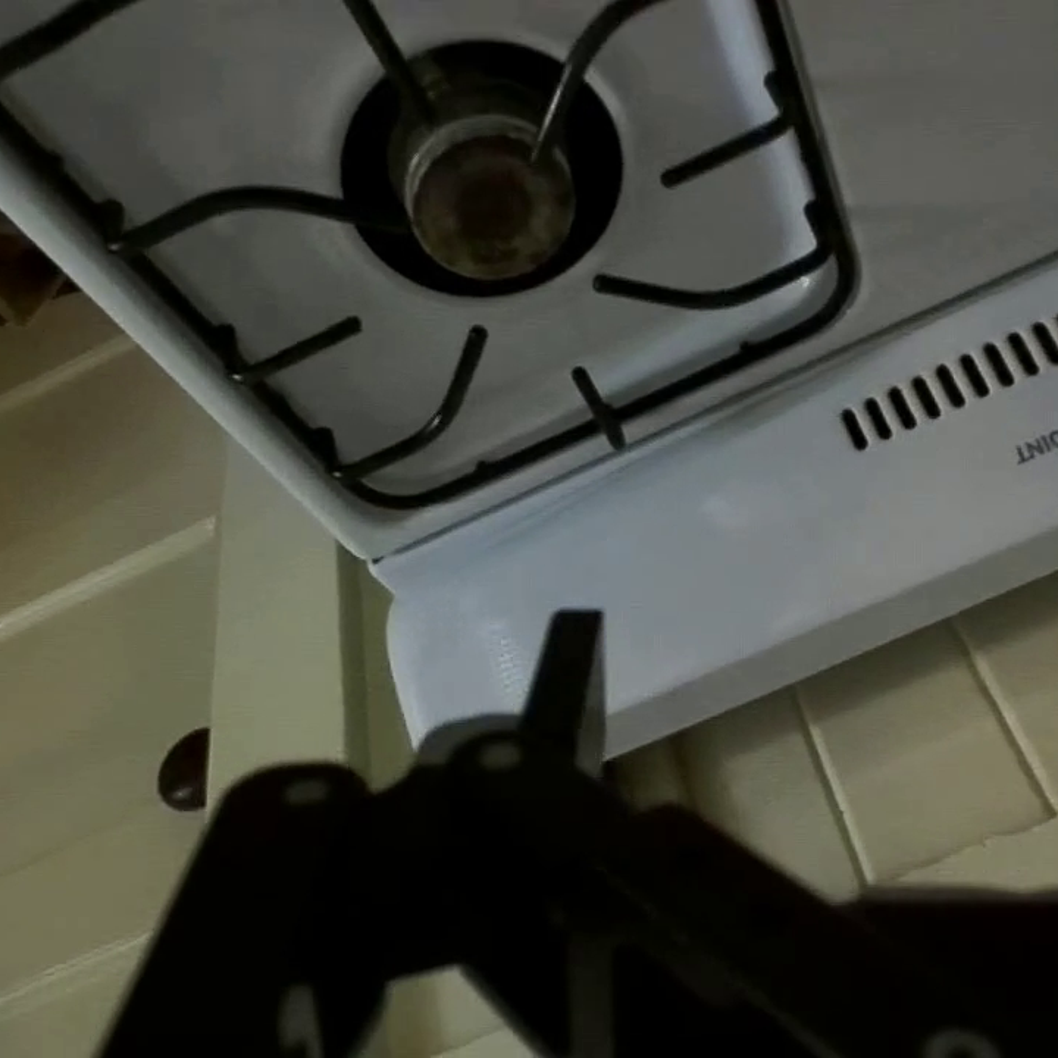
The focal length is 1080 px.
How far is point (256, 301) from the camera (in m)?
0.383
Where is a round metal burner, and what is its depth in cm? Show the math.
Pixel: (504, 215)
Edge pixels: (360, 211), (612, 123)
Size in the image = √((612 - 360)² + (211 - 123)²) = 267 px
Actual size ≈ 9.2 cm
Depth = focal length · actual size / size in the image = 1080 · 9.2 / 267 = 37.2 cm
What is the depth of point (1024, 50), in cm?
38.9
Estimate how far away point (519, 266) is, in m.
0.392
